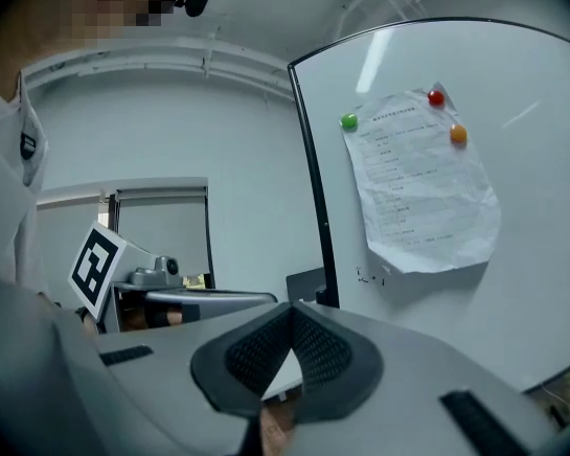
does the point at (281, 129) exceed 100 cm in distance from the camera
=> yes
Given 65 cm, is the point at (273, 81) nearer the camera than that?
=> no
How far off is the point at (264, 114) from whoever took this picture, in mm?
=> about 1559 mm
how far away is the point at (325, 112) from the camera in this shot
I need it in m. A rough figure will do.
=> about 0.27 m
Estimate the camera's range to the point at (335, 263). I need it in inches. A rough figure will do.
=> about 10 in
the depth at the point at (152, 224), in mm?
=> about 964 mm
